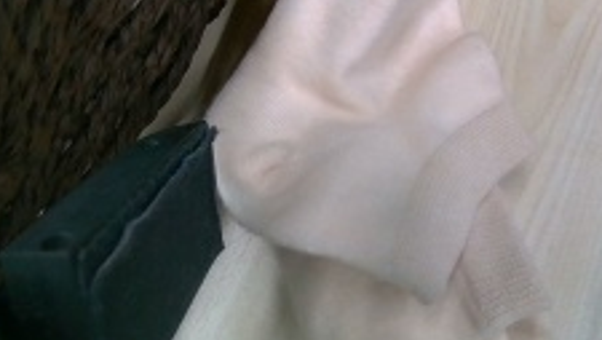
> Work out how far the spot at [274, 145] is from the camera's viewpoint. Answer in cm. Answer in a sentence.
The z-distance from the camera to the spot at [274, 145] is 16.8 cm.
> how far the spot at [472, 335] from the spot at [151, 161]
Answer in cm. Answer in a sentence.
A string stretched from the spot at [472, 335] to the spot at [151, 161] would measure 12.2 cm.
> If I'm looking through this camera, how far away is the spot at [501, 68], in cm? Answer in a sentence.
The photo places the spot at [501, 68] at a depth of 18.6 cm.
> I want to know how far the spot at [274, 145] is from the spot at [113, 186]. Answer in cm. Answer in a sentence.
The estimated distance from the spot at [113, 186] to the spot at [274, 145] is 9.1 cm.
